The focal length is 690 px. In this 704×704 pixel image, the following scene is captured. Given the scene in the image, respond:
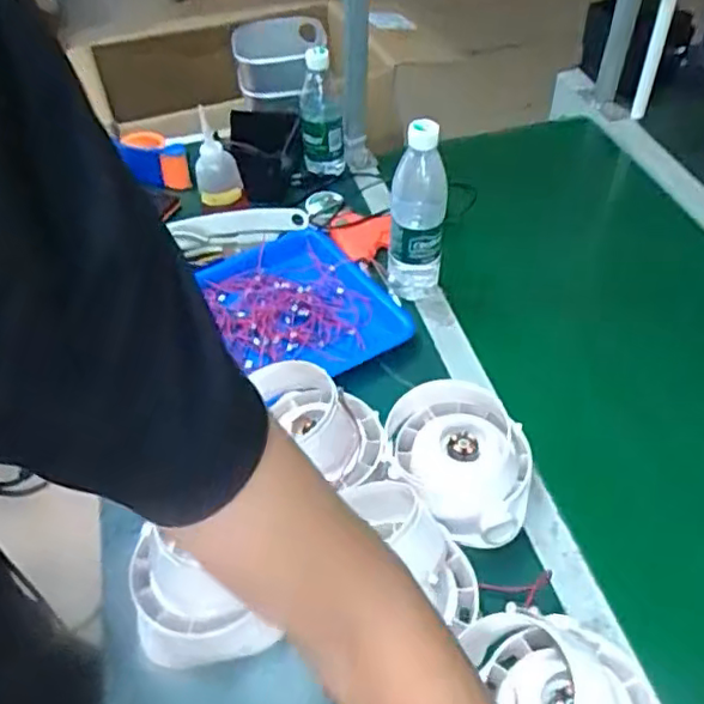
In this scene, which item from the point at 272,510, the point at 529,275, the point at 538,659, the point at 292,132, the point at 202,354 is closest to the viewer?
the point at 202,354

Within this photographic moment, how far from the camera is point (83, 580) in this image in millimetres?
1005

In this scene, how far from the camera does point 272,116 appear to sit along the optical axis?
1056 millimetres

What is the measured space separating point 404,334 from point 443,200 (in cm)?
16.1

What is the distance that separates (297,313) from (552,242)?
0.503 meters

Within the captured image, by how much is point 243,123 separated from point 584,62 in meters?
0.645

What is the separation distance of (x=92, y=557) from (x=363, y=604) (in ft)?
2.770

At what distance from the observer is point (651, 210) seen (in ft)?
3.319

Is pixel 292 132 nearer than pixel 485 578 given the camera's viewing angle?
No

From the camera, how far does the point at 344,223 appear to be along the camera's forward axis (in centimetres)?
95.0

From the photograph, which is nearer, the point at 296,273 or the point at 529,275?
the point at 296,273

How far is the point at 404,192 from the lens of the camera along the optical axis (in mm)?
773

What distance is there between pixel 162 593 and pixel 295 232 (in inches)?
20.79

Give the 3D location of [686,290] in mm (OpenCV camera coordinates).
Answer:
(461, -85, 948)

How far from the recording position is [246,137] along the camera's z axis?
1055 mm

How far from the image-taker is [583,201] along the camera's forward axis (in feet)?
3.541

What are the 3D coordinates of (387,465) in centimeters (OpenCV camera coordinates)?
(3.2, 10.2, 61.8)

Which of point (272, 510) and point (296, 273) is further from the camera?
point (296, 273)

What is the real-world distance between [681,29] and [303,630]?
1.144 metres

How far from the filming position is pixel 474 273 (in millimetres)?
1179

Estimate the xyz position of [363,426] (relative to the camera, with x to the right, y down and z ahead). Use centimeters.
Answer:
(1.1, 7.5, 68.7)

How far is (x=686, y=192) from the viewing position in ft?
3.362

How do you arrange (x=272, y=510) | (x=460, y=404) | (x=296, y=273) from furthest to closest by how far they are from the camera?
(x=296, y=273) → (x=460, y=404) → (x=272, y=510)
